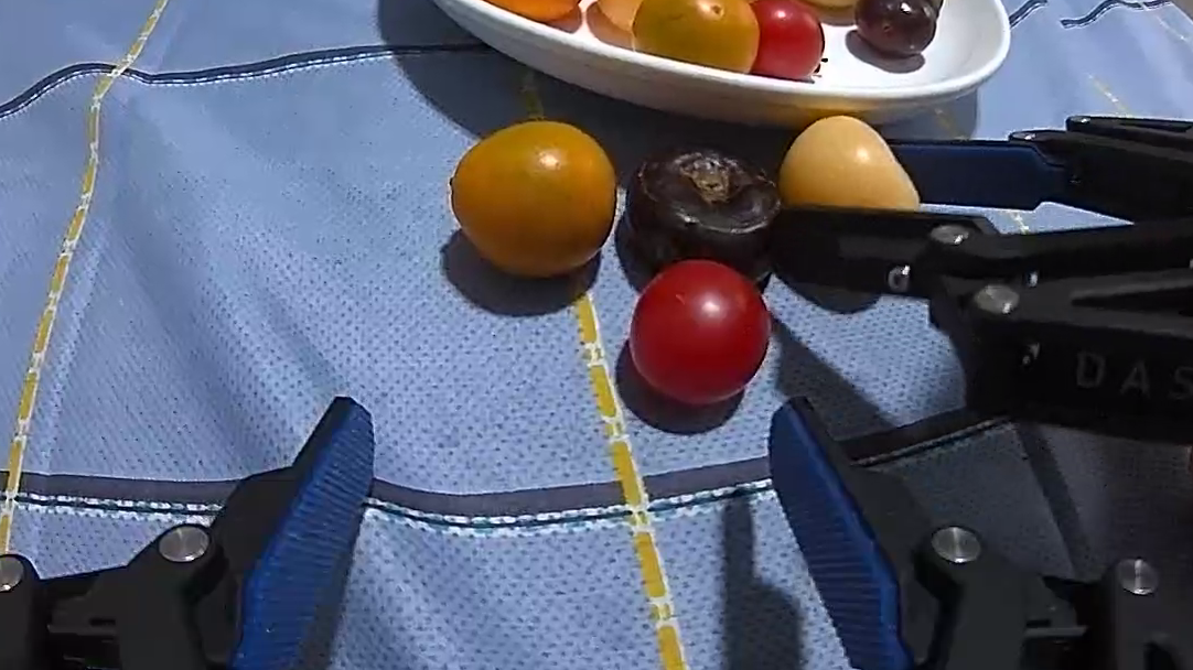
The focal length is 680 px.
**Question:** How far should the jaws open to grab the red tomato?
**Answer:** 3.0 cm

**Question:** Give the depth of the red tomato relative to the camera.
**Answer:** 13.5 cm

